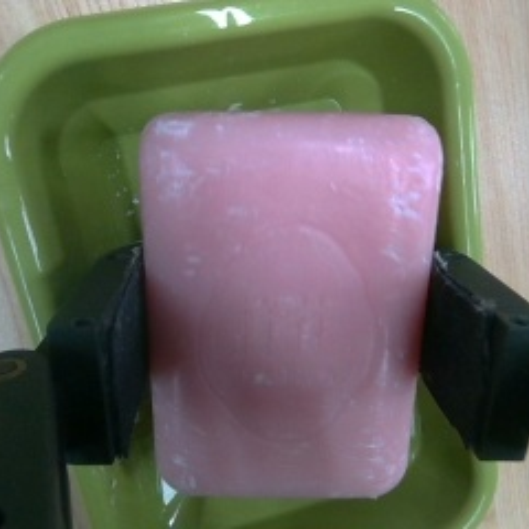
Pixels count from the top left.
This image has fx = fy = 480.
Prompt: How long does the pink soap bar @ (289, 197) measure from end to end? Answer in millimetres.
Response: I'd put the pink soap bar @ (289, 197) at 64 mm.

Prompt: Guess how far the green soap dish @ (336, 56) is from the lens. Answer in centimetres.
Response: Somewhere near 10.2 cm.

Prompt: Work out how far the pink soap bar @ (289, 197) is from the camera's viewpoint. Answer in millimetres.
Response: Estimated at 70 mm.

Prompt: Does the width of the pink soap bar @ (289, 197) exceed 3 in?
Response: No

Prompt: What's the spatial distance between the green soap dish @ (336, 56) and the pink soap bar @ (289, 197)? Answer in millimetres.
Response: My estimate is 48 mm.

